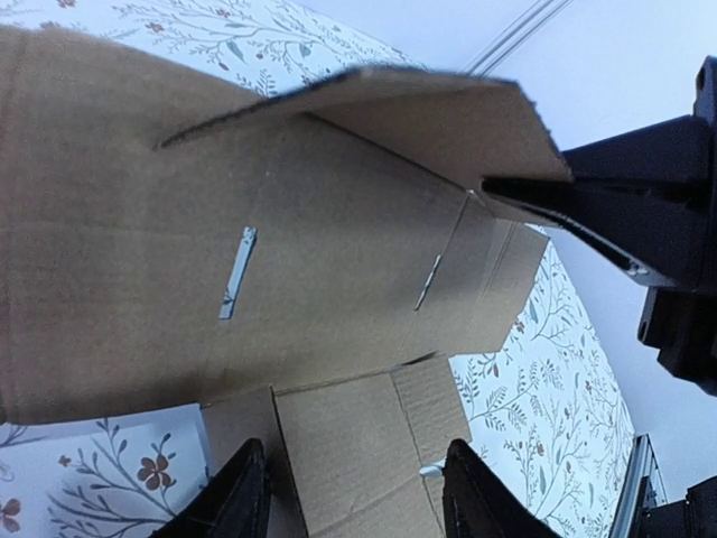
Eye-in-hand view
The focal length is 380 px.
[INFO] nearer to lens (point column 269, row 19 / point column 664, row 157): point column 664, row 157
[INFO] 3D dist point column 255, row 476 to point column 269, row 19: 39.9 centimeters
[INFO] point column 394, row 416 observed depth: 17.2 centimeters
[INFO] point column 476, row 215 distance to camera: 18.2 centimeters
